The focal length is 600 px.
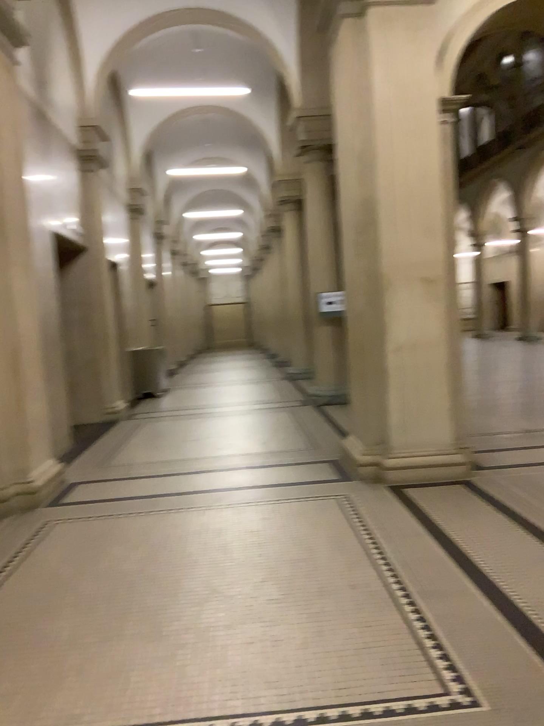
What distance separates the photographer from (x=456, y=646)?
257cm

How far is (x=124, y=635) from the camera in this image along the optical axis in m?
2.84

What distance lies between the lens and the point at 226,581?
336 centimetres

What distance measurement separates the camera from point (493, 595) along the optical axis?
3.01 metres

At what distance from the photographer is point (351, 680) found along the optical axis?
2.39m

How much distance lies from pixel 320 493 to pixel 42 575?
2.16 meters

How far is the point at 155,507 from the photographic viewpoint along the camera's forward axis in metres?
4.74

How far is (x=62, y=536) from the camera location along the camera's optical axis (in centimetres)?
431

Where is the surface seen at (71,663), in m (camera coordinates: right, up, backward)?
(-0.87, -1.34, -2.63)

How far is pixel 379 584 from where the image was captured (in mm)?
3211

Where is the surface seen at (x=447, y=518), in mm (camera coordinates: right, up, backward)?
(1206, -1116, -4117)

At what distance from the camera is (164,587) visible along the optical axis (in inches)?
132

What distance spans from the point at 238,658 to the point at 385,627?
27.3 inches

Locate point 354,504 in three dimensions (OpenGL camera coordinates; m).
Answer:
(0.62, -1.12, -4.52)
